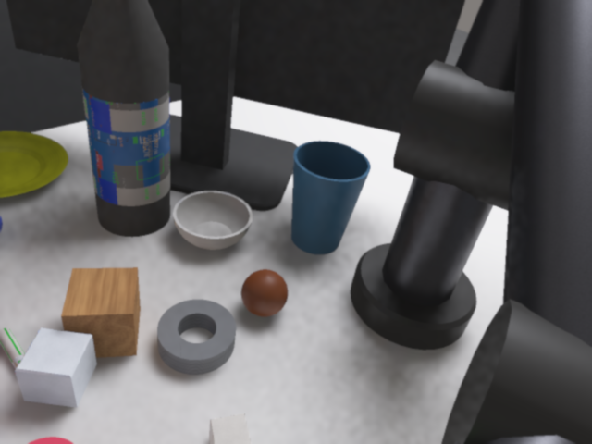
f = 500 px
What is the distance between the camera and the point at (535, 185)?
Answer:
26.2 cm from the camera.
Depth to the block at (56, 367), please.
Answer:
About 35.0 cm from the camera.
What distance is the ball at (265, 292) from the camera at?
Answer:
43.7 cm.
